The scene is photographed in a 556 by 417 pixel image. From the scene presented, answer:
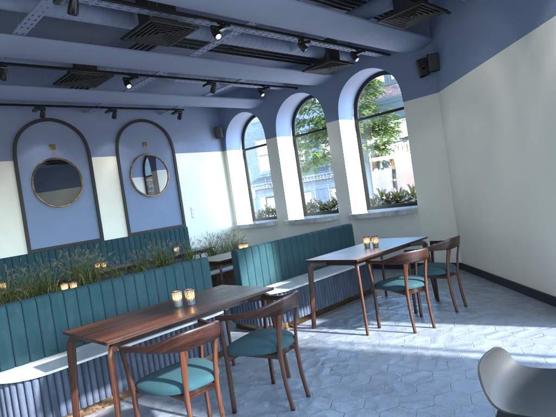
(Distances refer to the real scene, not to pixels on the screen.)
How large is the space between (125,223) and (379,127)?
5014mm

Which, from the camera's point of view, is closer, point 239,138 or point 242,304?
point 242,304

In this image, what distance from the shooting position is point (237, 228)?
1042 cm

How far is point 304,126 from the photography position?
978cm

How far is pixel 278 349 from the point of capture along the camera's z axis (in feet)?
11.0

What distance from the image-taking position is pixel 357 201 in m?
8.72

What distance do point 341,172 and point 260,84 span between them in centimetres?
211

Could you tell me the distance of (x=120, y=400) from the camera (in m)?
3.98

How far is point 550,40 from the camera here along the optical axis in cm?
427

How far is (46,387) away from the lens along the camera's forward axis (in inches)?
140

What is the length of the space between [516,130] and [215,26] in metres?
3.41

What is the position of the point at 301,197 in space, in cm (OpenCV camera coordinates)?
(48, -22, 1003)

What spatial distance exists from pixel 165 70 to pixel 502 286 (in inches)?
202

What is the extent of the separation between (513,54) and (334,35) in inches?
83.4

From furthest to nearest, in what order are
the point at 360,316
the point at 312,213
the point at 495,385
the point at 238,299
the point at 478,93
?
the point at 312,213, the point at 478,93, the point at 360,316, the point at 238,299, the point at 495,385

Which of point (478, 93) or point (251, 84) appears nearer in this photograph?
point (478, 93)

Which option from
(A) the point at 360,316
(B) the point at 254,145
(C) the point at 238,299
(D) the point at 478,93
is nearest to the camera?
(C) the point at 238,299

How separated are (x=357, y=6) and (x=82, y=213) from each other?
18.8 feet

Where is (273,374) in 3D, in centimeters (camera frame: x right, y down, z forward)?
(-3, 133, 386)

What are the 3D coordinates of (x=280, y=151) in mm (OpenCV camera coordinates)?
(60, -1147, 9729)

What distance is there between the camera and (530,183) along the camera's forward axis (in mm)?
4960

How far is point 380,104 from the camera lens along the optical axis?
8.49 metres

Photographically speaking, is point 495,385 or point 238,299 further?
point 238,299
